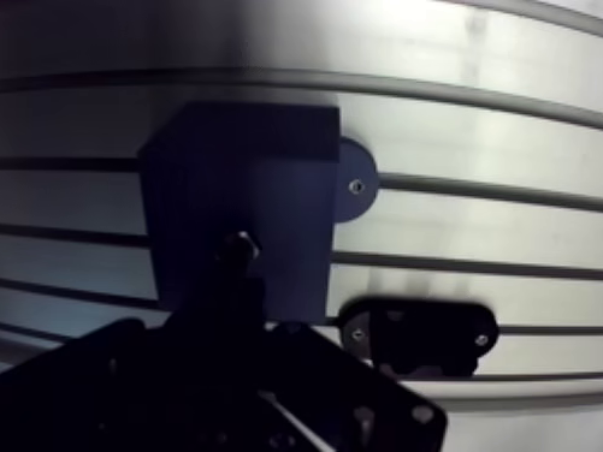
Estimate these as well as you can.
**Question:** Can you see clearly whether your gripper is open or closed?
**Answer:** No, the gripper is too dark in this view to tell whether it is open or closed.

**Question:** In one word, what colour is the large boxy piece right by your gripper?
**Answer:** Blue

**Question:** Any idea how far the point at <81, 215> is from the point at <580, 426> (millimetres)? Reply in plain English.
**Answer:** 423 mm

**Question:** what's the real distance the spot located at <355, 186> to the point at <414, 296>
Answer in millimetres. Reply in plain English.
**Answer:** Looks like 86 mm.

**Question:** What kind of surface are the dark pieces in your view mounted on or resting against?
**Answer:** They are on a pale, silvery surface with parallel dark grooves.

